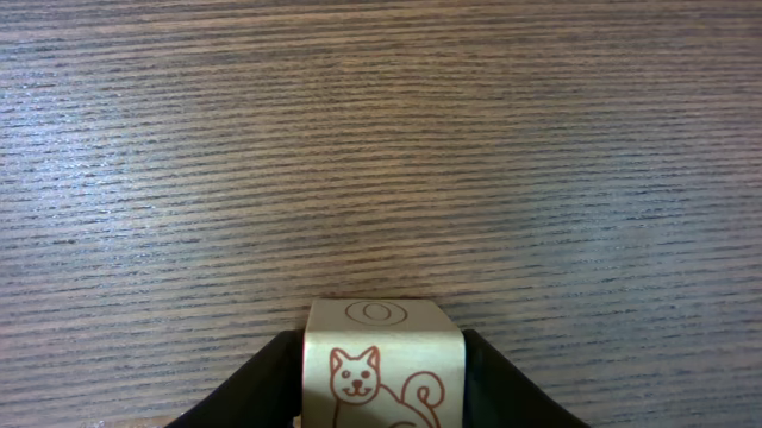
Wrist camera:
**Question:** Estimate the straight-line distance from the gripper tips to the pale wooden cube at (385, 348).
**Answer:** About 24 millimetres

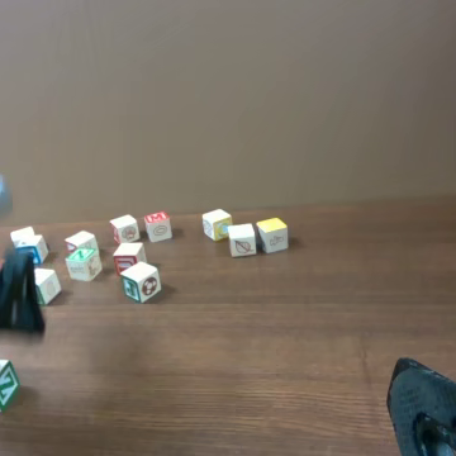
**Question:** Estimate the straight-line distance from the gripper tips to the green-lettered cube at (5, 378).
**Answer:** About 300 millimetres

